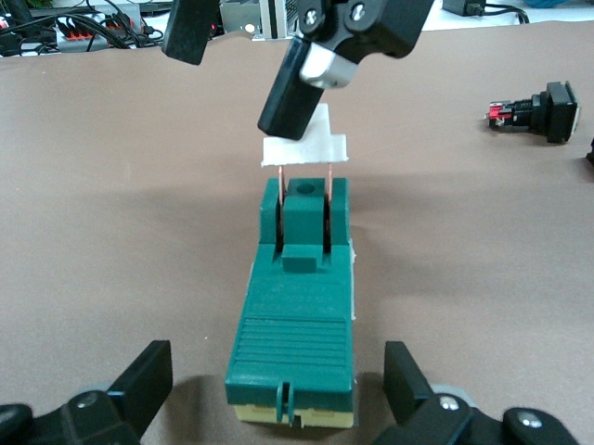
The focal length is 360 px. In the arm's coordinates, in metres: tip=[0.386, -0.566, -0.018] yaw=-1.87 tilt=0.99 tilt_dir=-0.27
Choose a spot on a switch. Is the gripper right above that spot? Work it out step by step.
Switch: pixel (295, 320)
Spot straight below the gripper: (277, 362)
Offset right in the picture ≈ 0.011 m
Offset up in the picture ≈ -0.006 m (measured in the arm's xy plane; from this camera angle, the point appears above the landing spot)
Picture right, in the arm's axes = (cos(yaw), sin(yaw)) = (cos(-1.87), sin(-1.87)) = (-0.295, -0.956)
Picture up, in the arm's axes = (-sin(yaw), cos(yaw)) = (0.956, -0.295)
Move = offset right * picture right + offset up * picture up = 0.011 * (-0.295, -0.956) + (-0.006) * (0.956, -0.295) = (-0.009, -0.009) m
New position = tip + move = (0.386, -0.566) + (-0.009, -0.009) = (0.377, -0.575) m
Length of the move = sqrt((-0.009)^2 + (-0.009)^2) = 0.013 m
Lined up (within 0.02 m)? 0.013 < 0.02, so yes
